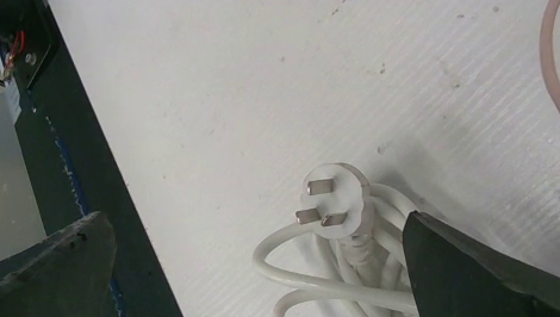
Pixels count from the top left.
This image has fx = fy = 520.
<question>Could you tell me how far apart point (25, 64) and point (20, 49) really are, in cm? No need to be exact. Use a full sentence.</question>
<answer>Going straight from point (25, 64) to point (20, 49) covers 2 cm.</answer>
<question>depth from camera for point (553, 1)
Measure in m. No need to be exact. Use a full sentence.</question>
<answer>The distance from the camera to point (553, 1) is 0.23 m.</answer>
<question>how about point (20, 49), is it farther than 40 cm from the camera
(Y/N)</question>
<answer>Y</answer>
